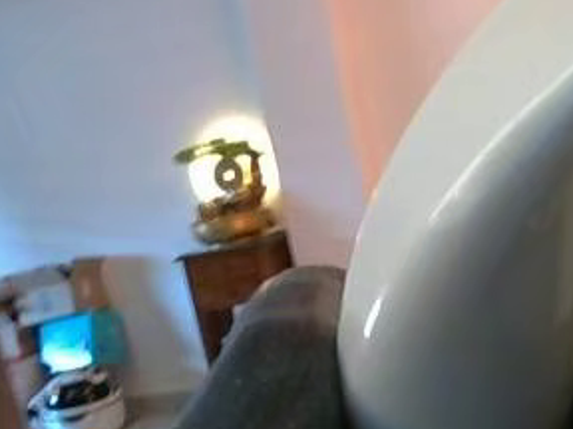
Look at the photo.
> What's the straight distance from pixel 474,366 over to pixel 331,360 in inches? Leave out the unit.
0.6
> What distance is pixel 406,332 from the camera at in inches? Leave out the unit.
2.3
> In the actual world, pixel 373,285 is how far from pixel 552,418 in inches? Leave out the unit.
0.7
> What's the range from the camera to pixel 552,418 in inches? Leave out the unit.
2.4
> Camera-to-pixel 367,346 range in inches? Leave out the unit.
2.5
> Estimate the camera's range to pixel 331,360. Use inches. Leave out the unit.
2.7
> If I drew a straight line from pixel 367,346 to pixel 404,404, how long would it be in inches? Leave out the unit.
0.2
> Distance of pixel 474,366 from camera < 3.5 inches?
Yes.
